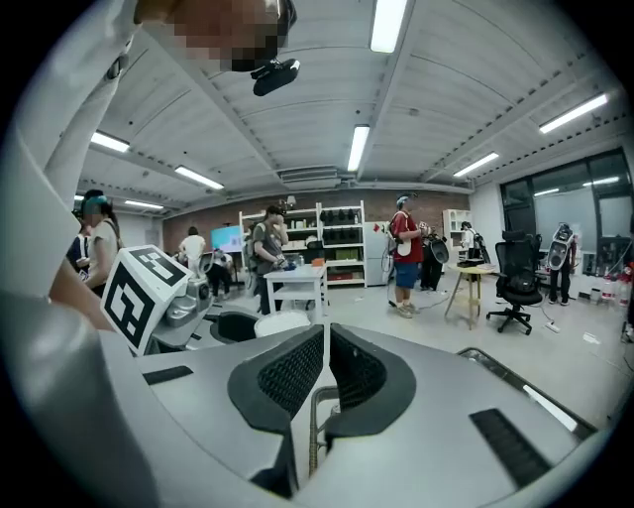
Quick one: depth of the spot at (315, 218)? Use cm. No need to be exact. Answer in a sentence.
Relative to the camera, the spot at (315, 218) sits at a depth of 373 cm.

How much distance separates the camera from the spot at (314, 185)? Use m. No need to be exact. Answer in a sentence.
The spot at (314, 185) is at a depth of 3.53 m.

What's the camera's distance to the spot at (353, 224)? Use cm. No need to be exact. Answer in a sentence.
The spot at (353, 224) has a depth from the camera of 332 cm.

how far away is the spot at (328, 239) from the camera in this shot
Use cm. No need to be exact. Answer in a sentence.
The z-distance from the camera to the spot at (328, 239) is 343 cm.

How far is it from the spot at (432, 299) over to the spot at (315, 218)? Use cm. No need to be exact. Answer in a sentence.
A string stretched from the spot at (432, 299) to the spot at (315, 218) would measure 311 cm.

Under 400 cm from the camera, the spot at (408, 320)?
Yes.

